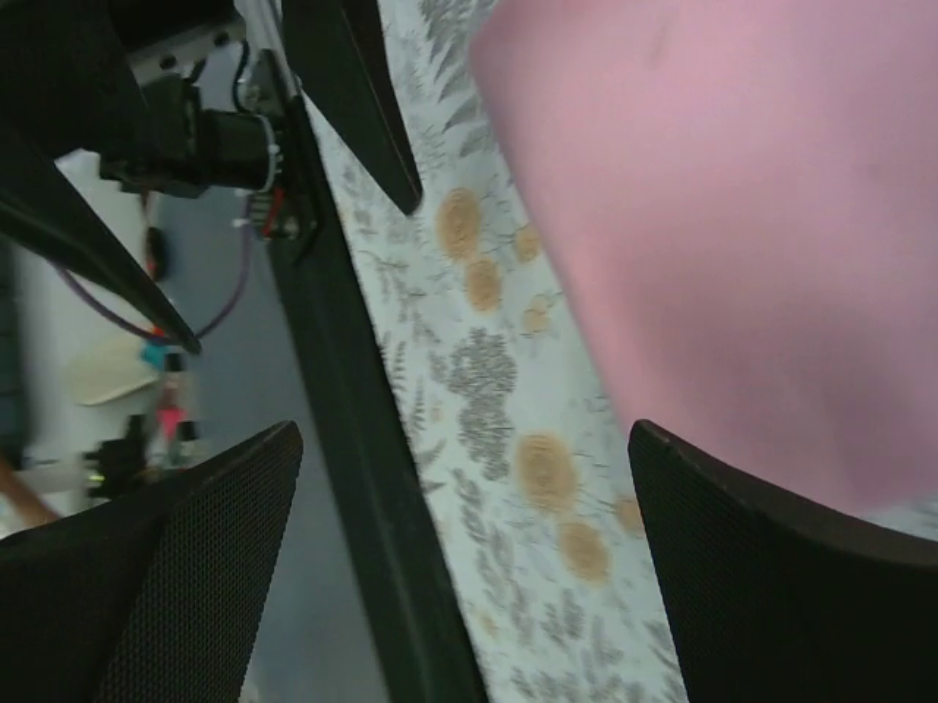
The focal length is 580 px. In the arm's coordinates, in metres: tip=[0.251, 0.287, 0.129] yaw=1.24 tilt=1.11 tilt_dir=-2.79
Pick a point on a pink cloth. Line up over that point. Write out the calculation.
Pink cloth: at (724, 160)
Spot straight below the gripper: (707, 388)
Offset right in the image ≈ 0.005 m
Offset up in the image ≈ 0.084 m
Image right, in the arm's axes = (cos(yaw), sin(yaw)) = (cos(1.24), sin(1.24)) = (0.325, 0.946)
Image up, in the arm's axes = (-sin(yaw), cos(yaw)) = (-0.946, 0.325)
Move = offset right × image right + offset up × image up = 0.005 × (0.325, 0.946) + 0.084 × (-0.946, 0.325) = (-0.078, 0.032) m
Goal = tip + move = (0.251, 0.287) + (-0.078, 0.032) = (0.173, 0.319) m
Distance to move = √((-0.078)² + 0.032²) = 0.084 m
Lined up already (within 0.02 m)? 0.084 ≥ 0.02, so no
